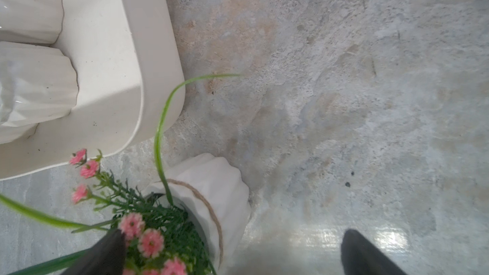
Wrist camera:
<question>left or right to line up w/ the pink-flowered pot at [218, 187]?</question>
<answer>Left.</answer>
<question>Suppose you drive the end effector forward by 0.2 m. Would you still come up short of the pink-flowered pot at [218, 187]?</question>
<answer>No.</answer>
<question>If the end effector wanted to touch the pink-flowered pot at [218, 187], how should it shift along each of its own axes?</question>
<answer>Left: 0.016 m, then down: 0.040 m, then forward: 0.072 m.</answer>
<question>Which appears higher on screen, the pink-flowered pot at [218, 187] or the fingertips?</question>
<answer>The pink-flowered pot at [218, 187].</answer>
